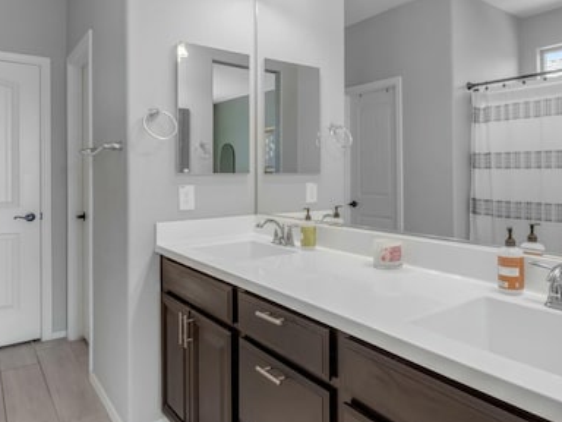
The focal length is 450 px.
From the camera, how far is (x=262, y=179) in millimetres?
2470

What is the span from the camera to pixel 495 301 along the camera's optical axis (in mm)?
1188

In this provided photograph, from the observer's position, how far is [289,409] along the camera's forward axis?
1.33 m

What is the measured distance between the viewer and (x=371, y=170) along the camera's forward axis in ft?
5.97

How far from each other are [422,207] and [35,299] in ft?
9.84

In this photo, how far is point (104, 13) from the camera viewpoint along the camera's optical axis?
2.42 m

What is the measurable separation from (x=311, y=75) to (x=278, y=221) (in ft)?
2.44

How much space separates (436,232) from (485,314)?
40 cm

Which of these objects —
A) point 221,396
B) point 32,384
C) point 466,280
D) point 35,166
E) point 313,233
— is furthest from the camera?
point 35,166

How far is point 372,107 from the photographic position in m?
1.79

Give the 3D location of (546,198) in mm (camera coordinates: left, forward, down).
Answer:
(-763, 1216, -34)

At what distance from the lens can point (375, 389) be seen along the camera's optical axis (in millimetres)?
1026

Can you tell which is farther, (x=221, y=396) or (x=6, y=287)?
(x=6, y=287)

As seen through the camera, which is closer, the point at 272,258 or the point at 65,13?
the point at 272,258

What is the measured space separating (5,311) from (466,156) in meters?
3.30

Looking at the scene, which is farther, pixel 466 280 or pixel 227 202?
pixel 227 202

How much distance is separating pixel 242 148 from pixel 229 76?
0.38 meters

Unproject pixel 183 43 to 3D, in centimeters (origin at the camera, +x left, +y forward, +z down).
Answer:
(47, 219, -82)

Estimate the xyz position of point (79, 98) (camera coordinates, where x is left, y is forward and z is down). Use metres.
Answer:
(1.46, 3.41, -0.83)

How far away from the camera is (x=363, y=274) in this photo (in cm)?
156

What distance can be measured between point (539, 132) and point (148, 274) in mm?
1769

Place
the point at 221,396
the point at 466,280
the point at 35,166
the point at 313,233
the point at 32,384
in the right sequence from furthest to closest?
1. the point at 35,166
2. the point at 32,384
3. the point at 313,233
4. the point at 221,396
5. the point at 466,280

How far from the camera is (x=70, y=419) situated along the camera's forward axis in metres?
2.45
